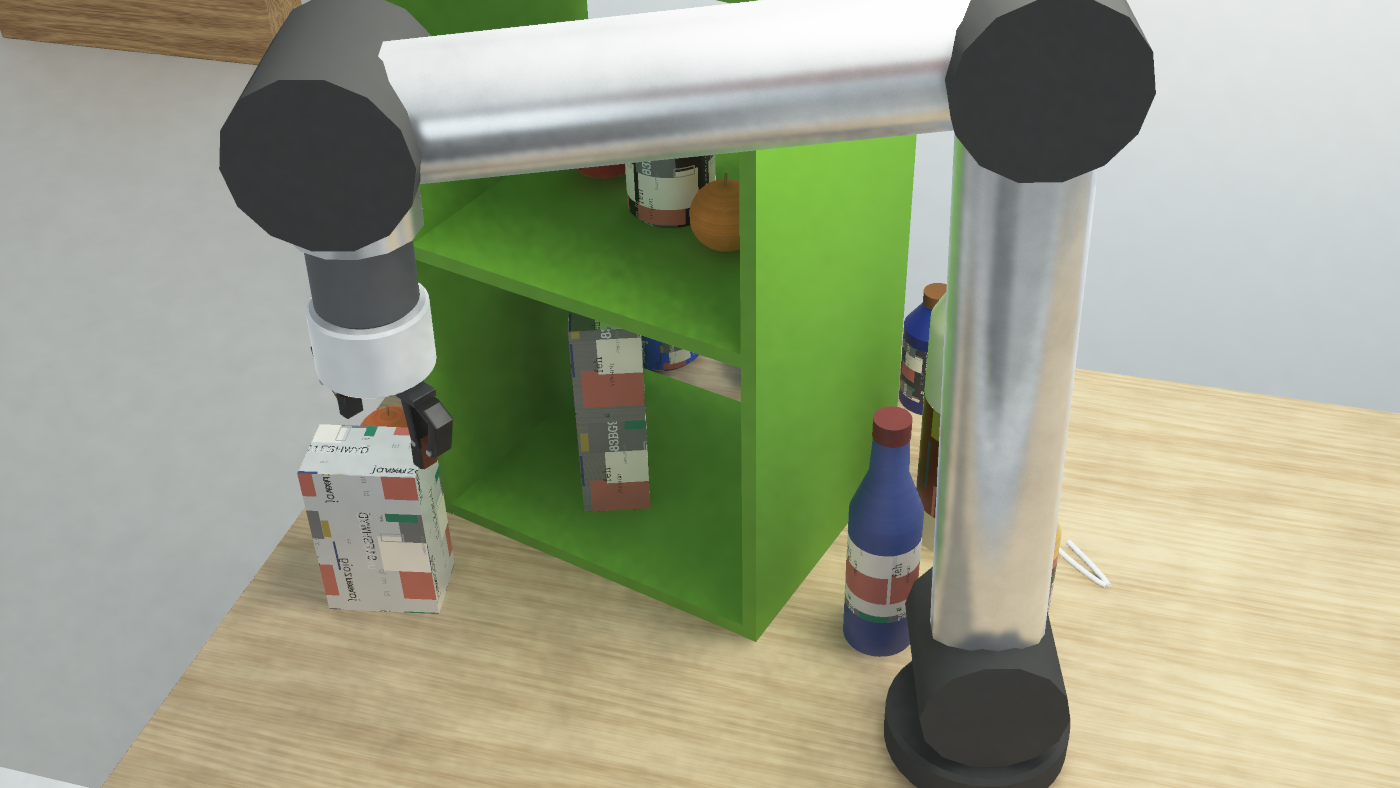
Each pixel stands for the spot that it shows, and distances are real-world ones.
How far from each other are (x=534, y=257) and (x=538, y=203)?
8.7cm

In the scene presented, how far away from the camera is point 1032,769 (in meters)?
1.133

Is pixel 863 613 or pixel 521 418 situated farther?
pixel 521 418

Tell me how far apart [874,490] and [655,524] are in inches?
10.91

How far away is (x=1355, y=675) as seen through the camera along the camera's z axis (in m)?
1.245

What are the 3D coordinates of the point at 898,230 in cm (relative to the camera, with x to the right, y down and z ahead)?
(16.9, -13.9, 128.9)

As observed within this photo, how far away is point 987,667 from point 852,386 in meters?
0.318

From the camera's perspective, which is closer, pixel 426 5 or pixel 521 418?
pixel 426 5

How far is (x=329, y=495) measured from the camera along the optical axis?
1.250 meters

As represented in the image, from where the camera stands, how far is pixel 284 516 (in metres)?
2.644

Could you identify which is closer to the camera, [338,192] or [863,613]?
[338,192]

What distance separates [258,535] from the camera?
2.607m

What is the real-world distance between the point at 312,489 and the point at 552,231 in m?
0.290

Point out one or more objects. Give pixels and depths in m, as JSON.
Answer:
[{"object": "bottle", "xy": [883, 541], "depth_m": 1.195}]

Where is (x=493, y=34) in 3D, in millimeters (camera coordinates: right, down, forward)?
(-116, -202, 850)

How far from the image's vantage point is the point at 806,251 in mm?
1132

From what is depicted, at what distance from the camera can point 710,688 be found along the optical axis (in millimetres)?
1250

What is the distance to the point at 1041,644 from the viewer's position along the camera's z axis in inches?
43.31
